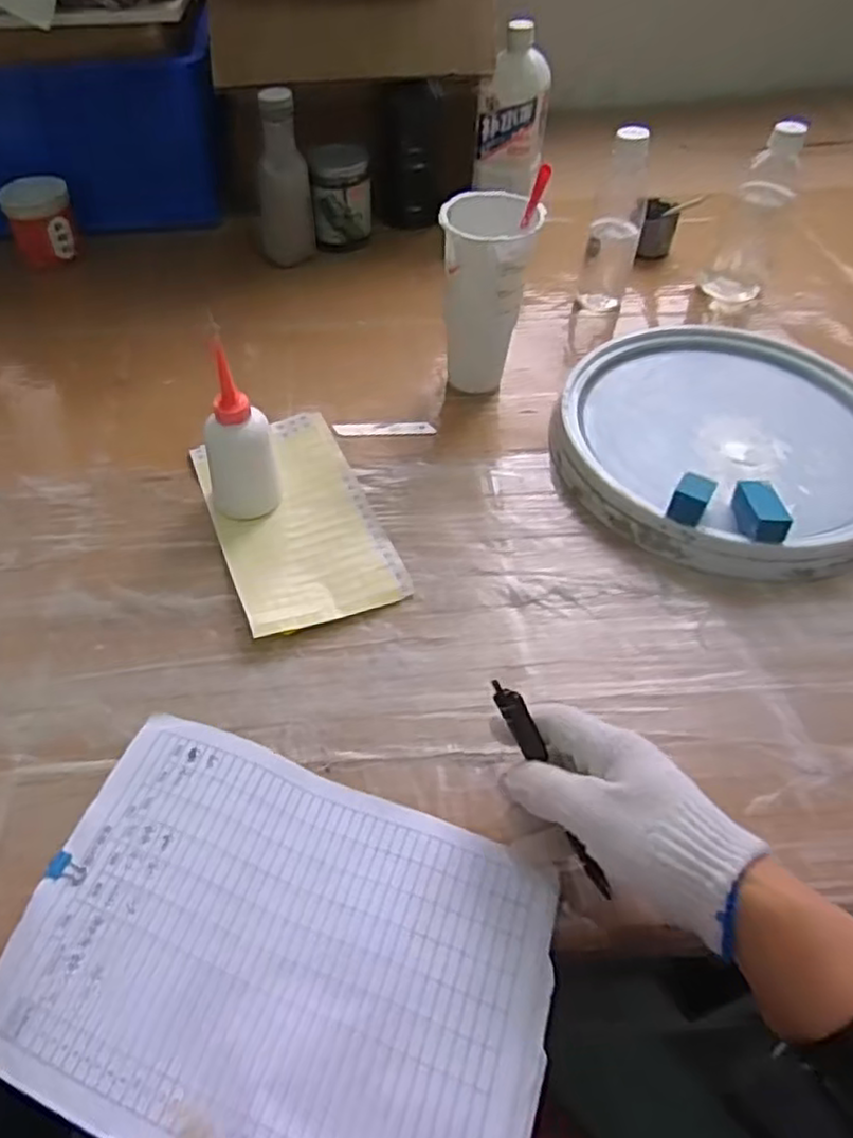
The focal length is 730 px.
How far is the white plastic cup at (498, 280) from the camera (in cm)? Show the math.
Opposite edges: (505, 191), (451, 389)
Actual size ~ 19.9 cm
Apparent size = sqrt((505 - 451)**2 + (389 - 191)**2) = 205 px
Depth = focal length * actual size / apparent size = 730 * 19.9 / 205 = 70.9 cm
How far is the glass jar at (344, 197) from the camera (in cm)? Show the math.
Opposite edges: (335, 143), (346, 251)
Actual size ~ 14.2 cm
Apparent size = sqrt((346 - 335)**2 + (251 - 143)**2) = 109 px
Depth = focal length * actual size / apparent size = 730 * 14.2 / 109 = 95.1 cm
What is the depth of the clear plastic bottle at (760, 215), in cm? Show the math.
Opposite edges: (796, 118), (722, 308)
Actual size ~ 23.0 cm
Apparent size = sqrt((796 - 722)**2 + (308 - 118)**2) = 204 px
Depth = focal length * actual size / apparent size = 730 * 23.0 / 204 = 82.3 cm
